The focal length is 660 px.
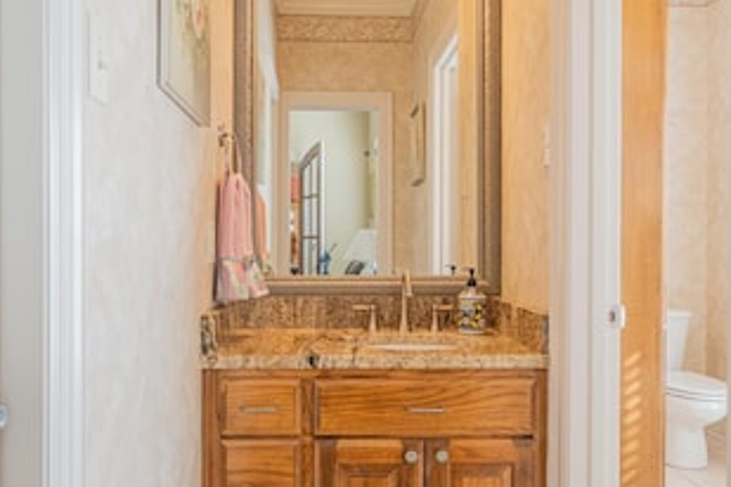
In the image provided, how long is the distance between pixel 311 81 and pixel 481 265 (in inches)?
37.4

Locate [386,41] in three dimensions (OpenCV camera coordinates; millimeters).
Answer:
(78, -770, 2496)

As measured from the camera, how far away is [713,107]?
393 centimetres

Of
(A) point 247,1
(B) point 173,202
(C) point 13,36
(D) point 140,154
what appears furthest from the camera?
(A) point 247,1

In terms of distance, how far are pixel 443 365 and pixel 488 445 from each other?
0.27 m

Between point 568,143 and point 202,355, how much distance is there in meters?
1.18

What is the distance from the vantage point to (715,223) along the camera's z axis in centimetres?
392

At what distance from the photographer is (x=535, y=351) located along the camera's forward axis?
197 cm

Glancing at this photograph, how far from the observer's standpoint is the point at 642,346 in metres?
2.51

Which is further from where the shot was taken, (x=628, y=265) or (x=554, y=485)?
(x=628, y=265)

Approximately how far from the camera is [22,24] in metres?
0.83

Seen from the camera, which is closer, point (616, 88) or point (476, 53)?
point (616, 88)

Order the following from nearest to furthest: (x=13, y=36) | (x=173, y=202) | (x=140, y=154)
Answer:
(x=13, y=36)
(x=140, y=154)
(x=173, y=202)

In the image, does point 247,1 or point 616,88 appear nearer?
point 616,88

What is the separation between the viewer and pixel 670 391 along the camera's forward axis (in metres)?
3.43

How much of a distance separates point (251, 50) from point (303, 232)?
27.6 inches

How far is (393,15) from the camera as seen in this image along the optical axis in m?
2.48

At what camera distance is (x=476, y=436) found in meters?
1.94

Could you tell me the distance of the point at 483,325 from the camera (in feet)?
7.85

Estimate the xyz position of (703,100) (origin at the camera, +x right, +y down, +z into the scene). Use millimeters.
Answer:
(2026, -860, 3996)

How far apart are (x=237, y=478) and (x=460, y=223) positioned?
47.0 inches

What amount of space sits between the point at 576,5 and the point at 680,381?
99.5 inches

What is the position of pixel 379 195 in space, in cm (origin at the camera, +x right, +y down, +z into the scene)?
(5, -19, 253)
